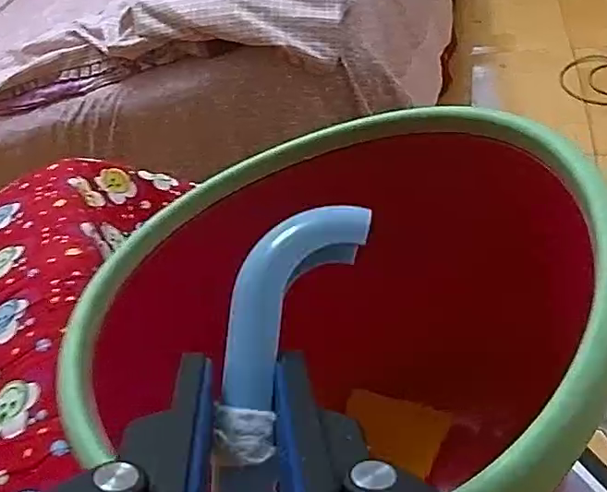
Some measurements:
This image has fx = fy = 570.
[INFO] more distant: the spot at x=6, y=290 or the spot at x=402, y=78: The spot at x=402, y=78
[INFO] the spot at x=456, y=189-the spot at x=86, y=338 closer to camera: The spot at x=86, y=338
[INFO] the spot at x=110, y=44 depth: 32.7 inches
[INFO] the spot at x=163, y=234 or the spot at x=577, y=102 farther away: The spot at x=577, y=102
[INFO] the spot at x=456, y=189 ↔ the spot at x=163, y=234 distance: 6.4 inches
